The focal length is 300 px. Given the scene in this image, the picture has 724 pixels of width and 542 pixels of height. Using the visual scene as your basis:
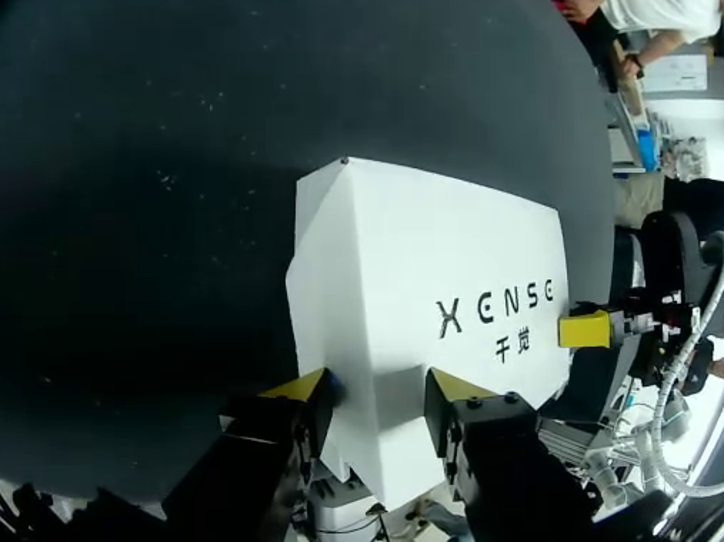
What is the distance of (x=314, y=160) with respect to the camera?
139mm

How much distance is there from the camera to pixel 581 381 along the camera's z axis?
0.868 metres

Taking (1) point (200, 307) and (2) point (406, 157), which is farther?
(2) point (406, 157)

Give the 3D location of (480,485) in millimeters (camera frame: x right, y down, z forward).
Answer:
(25, 48, 51)

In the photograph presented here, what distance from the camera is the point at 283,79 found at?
0.124 m

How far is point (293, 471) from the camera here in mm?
65

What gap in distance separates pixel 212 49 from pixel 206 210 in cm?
8.1

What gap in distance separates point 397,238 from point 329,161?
0.060m

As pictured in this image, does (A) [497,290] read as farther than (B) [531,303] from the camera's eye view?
No

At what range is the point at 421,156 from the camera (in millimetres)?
173

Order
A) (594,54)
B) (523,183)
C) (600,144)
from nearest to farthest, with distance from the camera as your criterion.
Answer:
(523,183)
(600,144)
(594,54)

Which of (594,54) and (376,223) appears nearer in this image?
(376,223)

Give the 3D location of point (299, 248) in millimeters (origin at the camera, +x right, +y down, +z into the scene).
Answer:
(-28, -10, 130)

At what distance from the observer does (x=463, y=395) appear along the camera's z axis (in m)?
0.086

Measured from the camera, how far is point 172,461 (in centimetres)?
10.8

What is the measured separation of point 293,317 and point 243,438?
0.073m

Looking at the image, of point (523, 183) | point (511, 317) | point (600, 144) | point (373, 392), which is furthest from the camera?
point (600, 144)

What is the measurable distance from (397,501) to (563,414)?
1.237m

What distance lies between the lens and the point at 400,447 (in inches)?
4.18

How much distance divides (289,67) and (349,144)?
53 millimetres

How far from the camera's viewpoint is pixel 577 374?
88.9 centimetres

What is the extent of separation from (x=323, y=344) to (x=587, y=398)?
1222mm

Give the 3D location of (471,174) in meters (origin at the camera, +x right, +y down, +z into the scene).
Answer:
(0.079, -0.070, 0.199)
